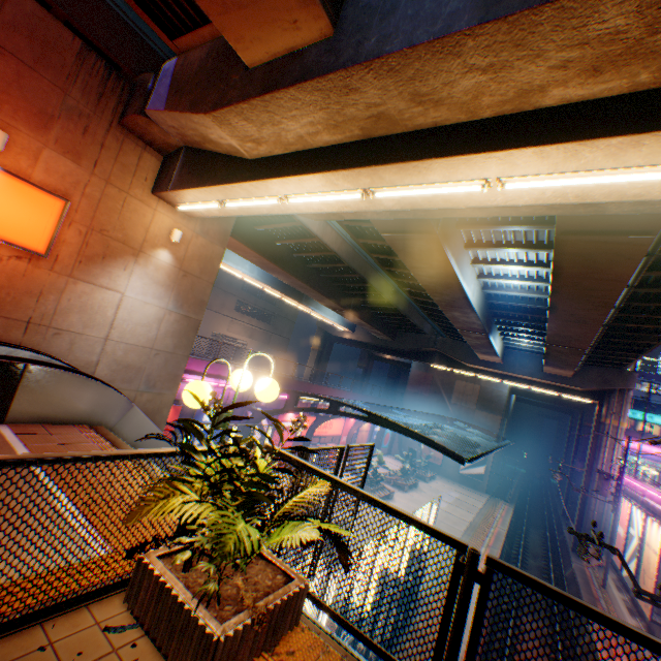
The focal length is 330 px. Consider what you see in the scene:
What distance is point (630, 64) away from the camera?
398 cm

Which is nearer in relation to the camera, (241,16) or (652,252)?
(241,16)

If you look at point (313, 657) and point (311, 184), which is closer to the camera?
point (313, 657)

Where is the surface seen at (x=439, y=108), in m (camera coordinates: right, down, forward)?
(1.76, -3.57, 5.33)

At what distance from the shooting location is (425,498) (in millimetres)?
29594

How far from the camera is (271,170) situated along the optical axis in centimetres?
780

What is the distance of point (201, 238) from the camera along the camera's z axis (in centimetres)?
1249

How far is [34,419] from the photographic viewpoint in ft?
18.8

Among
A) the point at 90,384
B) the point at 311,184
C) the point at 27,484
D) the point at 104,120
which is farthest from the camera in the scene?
the point at 104,120

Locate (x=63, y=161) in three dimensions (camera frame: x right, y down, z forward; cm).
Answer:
(-714, -452, 884)

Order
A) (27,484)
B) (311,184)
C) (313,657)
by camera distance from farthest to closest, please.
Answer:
(311,184) > (27,484) > (313,657)

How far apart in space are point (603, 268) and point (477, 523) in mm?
24787

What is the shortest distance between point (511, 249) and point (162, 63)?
13805mm

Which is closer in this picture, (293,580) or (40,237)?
(293,580)

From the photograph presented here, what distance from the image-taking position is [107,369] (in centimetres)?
1059

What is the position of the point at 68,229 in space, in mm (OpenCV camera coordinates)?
(-7272, -2797, 9180)

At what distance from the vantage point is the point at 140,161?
1037 centimetres

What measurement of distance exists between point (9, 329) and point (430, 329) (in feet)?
113

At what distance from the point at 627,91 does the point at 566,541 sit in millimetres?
37373

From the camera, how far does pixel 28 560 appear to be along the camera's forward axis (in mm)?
2875

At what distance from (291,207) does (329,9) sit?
4.11m

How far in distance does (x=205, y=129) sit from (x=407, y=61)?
210 inches

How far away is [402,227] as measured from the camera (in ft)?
37.1
